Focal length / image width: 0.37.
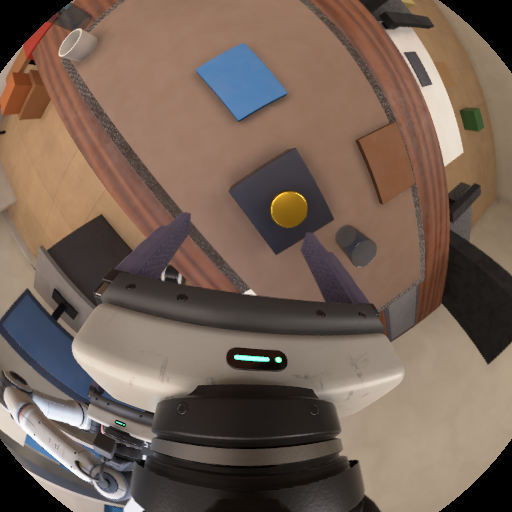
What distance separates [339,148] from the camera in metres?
0.350

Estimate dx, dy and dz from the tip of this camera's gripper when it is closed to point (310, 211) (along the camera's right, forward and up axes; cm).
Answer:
(11.8, 15.6, 6.3)

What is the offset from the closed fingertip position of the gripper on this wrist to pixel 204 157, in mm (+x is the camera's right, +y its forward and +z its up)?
(-100, 147, 181)

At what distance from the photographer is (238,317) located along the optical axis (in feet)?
0.222

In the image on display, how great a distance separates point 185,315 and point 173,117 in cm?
42.2

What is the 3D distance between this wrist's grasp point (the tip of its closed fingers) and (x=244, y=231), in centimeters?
23.9

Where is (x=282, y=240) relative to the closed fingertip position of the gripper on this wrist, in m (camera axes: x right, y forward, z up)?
(0.064, 0.185, 0.006)

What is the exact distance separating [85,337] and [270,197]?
0.345 metres

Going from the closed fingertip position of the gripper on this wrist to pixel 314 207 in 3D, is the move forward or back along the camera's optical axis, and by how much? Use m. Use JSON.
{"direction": "forward", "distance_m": 0.152}

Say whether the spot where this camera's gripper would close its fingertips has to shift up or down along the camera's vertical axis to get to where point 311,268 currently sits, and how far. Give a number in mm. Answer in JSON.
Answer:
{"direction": "down", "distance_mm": 39}

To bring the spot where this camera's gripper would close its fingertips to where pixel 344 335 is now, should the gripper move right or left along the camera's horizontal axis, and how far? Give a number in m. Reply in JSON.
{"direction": "right", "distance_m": 0.046}

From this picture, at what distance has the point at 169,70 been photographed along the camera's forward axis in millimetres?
238

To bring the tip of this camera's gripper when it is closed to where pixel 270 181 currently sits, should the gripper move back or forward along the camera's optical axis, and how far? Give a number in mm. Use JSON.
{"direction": "forward", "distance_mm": 124}

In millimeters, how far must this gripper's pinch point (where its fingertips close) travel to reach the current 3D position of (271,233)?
182

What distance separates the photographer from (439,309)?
1217mm

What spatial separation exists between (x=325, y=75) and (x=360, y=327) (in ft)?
1.572

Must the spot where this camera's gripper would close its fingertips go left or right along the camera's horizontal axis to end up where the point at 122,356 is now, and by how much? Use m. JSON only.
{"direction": "left", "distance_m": 0.030}

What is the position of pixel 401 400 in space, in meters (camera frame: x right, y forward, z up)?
(1.227, 0.921, -1.218)

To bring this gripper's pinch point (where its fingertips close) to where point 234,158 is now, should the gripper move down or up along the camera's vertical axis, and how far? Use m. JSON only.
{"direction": "up", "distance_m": 0.177}

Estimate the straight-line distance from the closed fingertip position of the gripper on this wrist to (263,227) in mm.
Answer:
174
